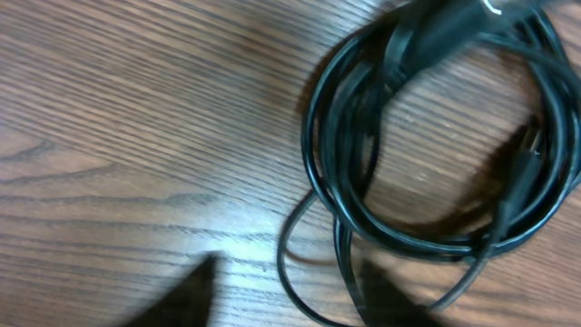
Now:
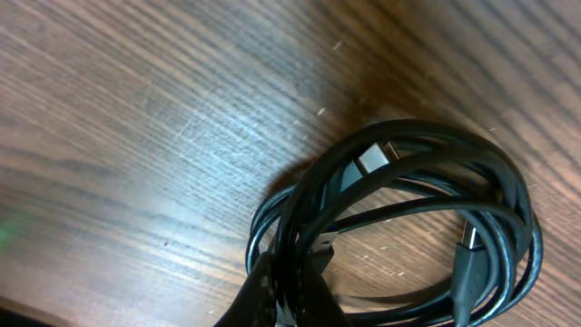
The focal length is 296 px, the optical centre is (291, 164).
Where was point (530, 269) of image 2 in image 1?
out of view
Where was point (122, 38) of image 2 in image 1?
[224, 67]
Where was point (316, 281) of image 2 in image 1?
on the gripper
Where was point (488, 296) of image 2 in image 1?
out of view
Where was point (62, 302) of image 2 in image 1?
out of view
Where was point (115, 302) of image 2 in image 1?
out of view
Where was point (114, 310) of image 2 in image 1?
out of view
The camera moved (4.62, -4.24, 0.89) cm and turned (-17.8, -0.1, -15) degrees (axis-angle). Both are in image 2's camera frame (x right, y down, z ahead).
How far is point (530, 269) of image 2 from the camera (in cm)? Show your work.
Same point in image 1: out of view, so can't triangulate
Depth ≈ 12.8 cm
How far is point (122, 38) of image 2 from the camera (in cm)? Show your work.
Same point in image 1: (224, 67)
Lens distortion: small
Without the rotation = (224, 67) rotated by (17.8, 0.1, 15) degrees = (258, -68)
Disparity in x = 258 − 122 = 136 px
Pixels from centre = 258 − 291 = -33 px
Depth = (focal length × move right − pixels from centre × move ahead) ÷ disparity = (296 × 4.62 − (-33) × 0.89) ÷ 136 = (1367.52 − (-29.37)) ÷ 136 = 1396.89 ÷ 136 = 10.3 cm
